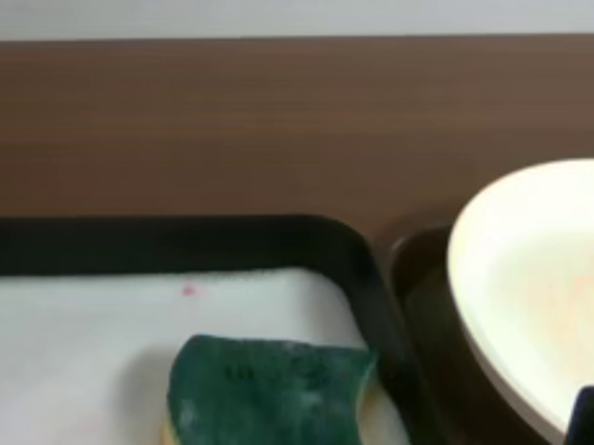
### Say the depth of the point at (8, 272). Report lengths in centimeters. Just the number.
35.4

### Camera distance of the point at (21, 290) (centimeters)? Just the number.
35.0

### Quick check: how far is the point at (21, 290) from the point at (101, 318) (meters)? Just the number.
0.040

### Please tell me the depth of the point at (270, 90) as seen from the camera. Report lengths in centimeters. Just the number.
55.0

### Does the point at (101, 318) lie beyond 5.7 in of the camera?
Yes.

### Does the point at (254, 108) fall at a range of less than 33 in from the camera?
Yes.

